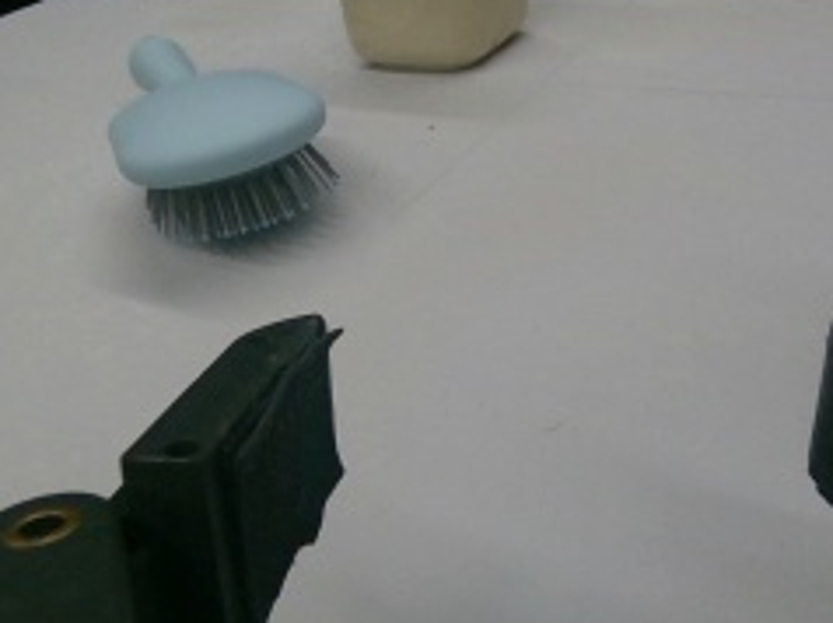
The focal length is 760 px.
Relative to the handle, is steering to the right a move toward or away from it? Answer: away from
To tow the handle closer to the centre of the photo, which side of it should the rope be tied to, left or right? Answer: right
